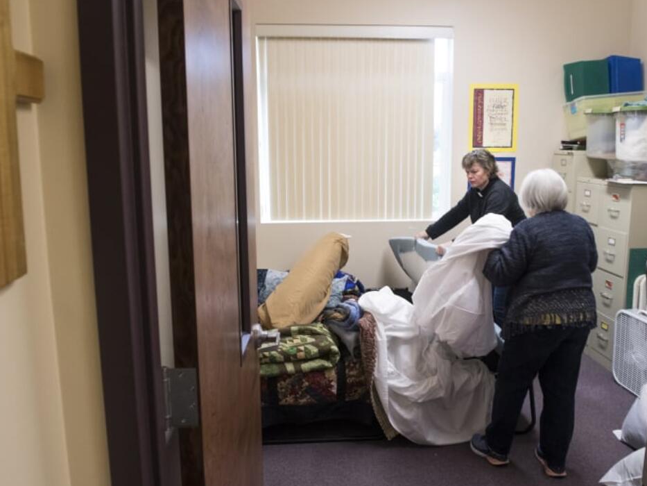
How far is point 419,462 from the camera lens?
8.34 feet

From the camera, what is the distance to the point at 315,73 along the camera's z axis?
388 cm

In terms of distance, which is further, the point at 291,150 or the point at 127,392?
the point at 291,150

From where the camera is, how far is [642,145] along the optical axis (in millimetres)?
3248

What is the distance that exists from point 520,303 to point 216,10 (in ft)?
5.59

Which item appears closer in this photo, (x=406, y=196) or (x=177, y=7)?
(x=177, y=7)

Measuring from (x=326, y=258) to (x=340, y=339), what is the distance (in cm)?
48

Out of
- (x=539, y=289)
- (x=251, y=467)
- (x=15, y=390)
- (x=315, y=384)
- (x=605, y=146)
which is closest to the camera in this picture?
(x=15, y=390)

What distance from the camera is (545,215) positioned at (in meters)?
2.22

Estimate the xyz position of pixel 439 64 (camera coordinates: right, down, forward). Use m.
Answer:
(0.85, -1.30, 3.98)

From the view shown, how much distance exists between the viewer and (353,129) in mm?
3953

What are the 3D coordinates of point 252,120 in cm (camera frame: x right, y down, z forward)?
(-20, -35, 159)

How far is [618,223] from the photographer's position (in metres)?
3.38

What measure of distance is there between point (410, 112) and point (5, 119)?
3.56 metres

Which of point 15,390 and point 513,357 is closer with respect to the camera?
point 15,390

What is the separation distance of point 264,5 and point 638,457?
3389mm

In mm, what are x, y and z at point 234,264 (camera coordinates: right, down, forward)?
(-202, 48, 1261)

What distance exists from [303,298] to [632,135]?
7.32 feet

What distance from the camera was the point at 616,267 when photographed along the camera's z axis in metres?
3.42

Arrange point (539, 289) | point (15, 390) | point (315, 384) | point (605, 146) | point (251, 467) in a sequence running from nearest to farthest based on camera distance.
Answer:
point (15, 390), point (251, 467), point (539, 289), point (315, 384), point (605, 146)

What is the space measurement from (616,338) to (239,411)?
2762 millimetres

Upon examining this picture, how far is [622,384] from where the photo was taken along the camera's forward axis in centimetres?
321

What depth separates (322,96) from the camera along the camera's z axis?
12.8ft
